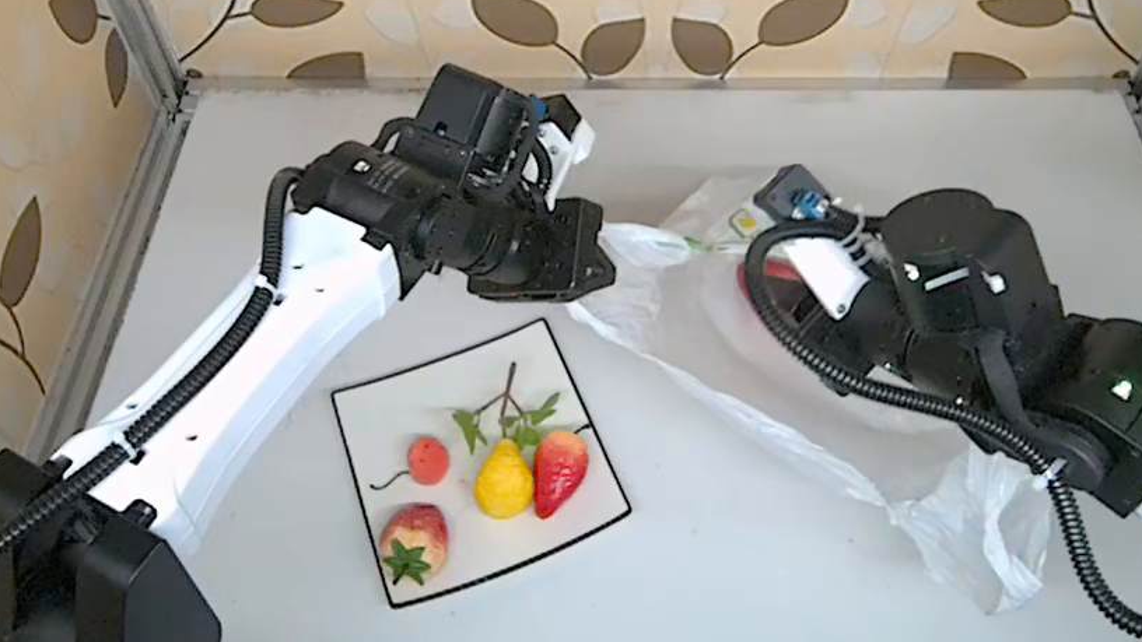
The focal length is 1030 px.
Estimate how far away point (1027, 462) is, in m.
0.482
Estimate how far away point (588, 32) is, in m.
1.220
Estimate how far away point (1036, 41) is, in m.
1.216
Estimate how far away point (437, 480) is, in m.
0.911
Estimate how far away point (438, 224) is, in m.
0.571
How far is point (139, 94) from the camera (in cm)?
122.8
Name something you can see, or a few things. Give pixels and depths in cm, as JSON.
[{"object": "small red fake cherry", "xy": [430, 459], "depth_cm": 90.0}]
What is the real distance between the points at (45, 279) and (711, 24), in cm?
75.7
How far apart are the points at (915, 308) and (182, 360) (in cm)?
35.9
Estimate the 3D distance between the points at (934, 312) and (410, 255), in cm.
27.6
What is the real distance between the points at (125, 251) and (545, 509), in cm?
58.1
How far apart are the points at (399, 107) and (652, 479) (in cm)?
55.1
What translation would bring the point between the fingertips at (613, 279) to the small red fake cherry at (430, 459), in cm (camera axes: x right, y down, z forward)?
-15.8, 16.7, 11.3
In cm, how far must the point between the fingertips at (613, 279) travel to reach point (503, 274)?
13.1
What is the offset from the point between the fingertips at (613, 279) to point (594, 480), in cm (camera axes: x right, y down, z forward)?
-1.5, 18.7, 11.8
